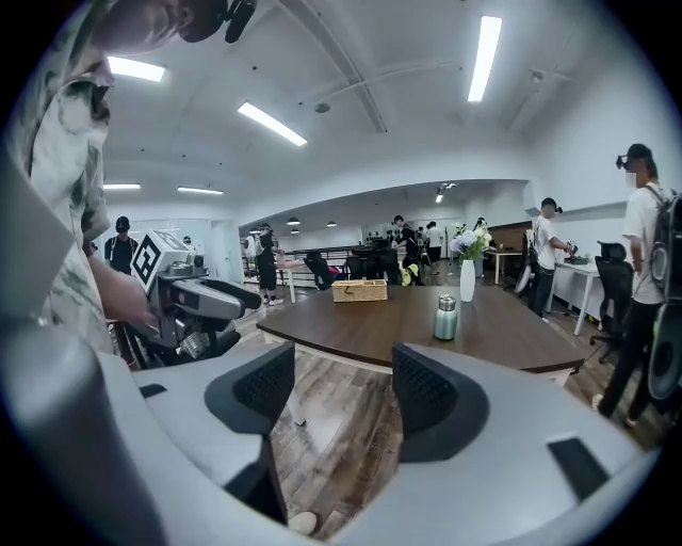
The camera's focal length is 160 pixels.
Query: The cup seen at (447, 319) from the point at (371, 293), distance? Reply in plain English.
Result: Looks like 47.6 cm.
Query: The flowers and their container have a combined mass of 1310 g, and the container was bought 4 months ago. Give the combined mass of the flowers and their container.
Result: 1310 g
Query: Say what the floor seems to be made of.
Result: The floor seems to be made of wood or wood-look planks.
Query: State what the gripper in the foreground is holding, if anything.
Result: Nothing; it is empty
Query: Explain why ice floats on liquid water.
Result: Ice floats because it is less dense than liquid water.
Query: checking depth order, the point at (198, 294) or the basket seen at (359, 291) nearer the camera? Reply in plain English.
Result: The point at (198, 294) is closer to the camera.
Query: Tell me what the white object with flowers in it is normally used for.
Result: Holding and displaying flowers
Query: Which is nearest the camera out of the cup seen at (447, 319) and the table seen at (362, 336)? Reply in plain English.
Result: The cup is the nearer one.
